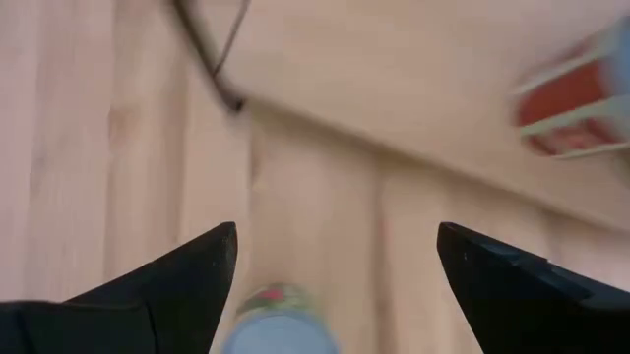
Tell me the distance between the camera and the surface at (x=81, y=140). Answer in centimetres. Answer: 20.2 centimetres
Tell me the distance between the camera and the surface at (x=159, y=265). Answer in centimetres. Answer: 7.2 centimetres
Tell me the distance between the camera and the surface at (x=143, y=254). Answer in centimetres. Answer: 19.9 centimetres
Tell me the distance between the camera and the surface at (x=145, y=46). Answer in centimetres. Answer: 21.3 centimetres
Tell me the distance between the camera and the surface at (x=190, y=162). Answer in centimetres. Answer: 20.8 centimetres
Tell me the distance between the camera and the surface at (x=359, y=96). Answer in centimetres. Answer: 17.8 centimetres
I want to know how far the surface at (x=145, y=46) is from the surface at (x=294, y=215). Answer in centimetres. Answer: 15.2 centimetres
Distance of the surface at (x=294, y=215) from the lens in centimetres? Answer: 21.1 centimetres
